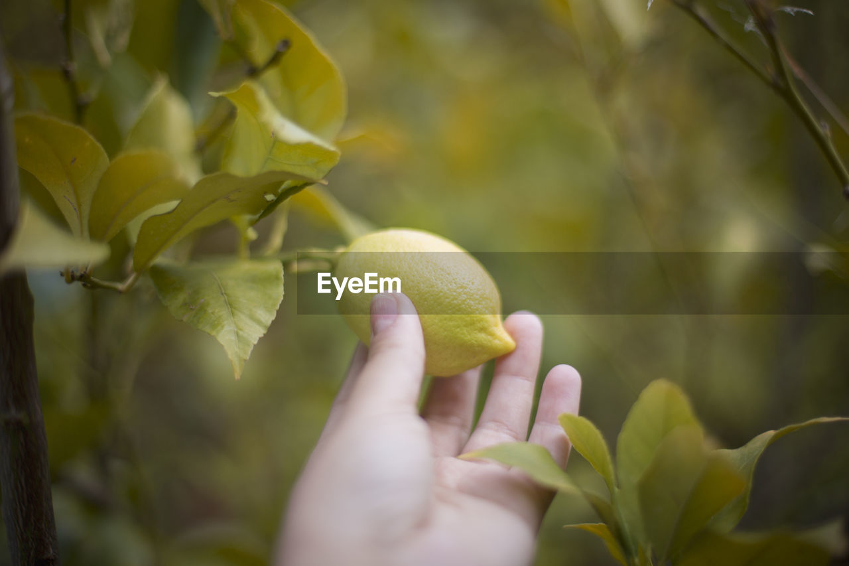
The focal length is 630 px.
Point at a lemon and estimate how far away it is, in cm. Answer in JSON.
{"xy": [432, 296], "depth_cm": 28.8}
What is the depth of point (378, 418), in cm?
24.4
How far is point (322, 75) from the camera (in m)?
0.28
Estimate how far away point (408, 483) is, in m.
0.23
